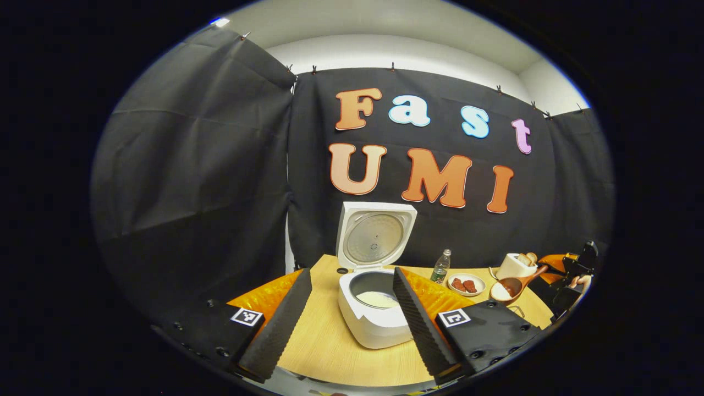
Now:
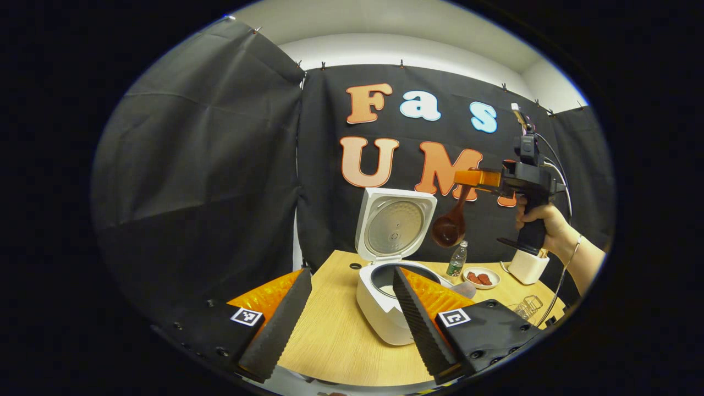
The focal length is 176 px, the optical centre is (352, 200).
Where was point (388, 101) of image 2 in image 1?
[376, 106]
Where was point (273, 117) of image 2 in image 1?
[263, 125]
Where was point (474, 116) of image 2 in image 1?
[465, 121]
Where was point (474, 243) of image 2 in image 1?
[461, 249]
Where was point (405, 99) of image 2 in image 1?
[394, 104]
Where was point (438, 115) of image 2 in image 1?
[427, 121]
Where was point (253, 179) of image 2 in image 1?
[244, 187]
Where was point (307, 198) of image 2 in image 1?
[297, 203]
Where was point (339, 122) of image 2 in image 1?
[328, 129]
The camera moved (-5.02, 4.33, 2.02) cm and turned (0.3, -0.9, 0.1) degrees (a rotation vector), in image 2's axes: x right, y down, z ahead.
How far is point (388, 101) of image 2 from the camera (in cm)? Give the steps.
In image 1: (376, 106)
Lens distortion: too large to triangulate
Estimated depth ~ 83.0 cm
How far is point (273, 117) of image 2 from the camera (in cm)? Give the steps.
In image 1: (263, 125)
Lens distortion: too large to triangulate
Estimated depth ~ 73.7 cm
